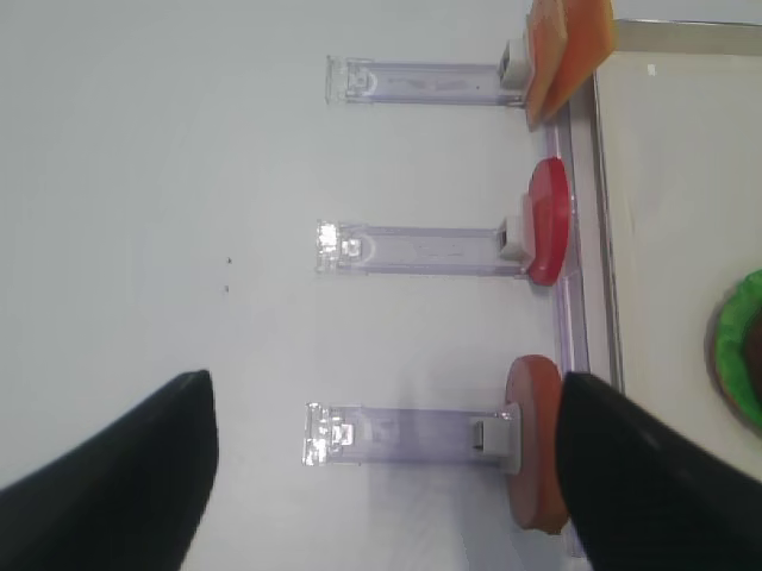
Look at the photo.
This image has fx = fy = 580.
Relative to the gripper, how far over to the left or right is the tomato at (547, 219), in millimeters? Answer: right by 100 millimeters
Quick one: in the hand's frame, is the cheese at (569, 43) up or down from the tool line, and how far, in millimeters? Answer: up by 62 millimeters
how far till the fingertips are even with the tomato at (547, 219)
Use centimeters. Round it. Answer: 23 centimeters
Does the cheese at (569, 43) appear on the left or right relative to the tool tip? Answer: right
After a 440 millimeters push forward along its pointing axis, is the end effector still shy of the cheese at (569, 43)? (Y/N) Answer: N
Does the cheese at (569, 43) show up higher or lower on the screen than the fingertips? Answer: higher
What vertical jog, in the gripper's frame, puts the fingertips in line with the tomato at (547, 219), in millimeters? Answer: down by 35 millimeters
